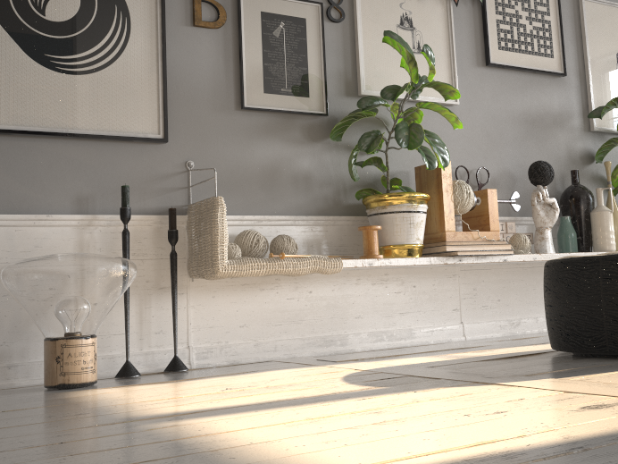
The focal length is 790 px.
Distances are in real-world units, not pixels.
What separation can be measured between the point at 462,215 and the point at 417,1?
3.56 ft

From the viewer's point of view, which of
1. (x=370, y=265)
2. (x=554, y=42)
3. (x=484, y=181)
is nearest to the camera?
(x=370, y=265)

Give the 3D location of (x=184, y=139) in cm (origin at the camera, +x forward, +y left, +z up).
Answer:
(323, 50, 38)

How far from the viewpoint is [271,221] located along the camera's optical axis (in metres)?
3.36

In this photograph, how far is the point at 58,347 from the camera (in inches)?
103

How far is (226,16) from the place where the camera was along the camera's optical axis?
3346 mm

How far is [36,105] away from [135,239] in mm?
610

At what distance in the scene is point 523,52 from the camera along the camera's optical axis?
4.16m

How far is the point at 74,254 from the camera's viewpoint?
8.62ft

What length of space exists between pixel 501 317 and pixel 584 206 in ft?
2.45

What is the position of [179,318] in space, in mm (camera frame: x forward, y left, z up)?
(3151, 504, -336)

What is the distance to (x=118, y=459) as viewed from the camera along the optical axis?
55.2 inches

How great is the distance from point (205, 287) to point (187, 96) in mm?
781

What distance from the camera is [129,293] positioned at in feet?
10.1

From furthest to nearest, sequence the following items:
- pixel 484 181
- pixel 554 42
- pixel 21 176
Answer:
pixel 554 42, pixel 484 181, pixel 21 176

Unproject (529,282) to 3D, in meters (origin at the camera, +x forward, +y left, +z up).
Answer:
(4.05, -1.14, -0.26)

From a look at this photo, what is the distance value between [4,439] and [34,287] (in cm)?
90

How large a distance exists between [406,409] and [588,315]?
105 cm

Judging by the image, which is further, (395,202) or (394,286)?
(394,286)

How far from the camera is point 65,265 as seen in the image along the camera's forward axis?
252 centimetres

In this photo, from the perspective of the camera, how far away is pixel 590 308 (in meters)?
2.53

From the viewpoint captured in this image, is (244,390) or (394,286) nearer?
(244,390)

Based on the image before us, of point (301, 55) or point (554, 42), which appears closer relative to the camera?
point (301, 55)
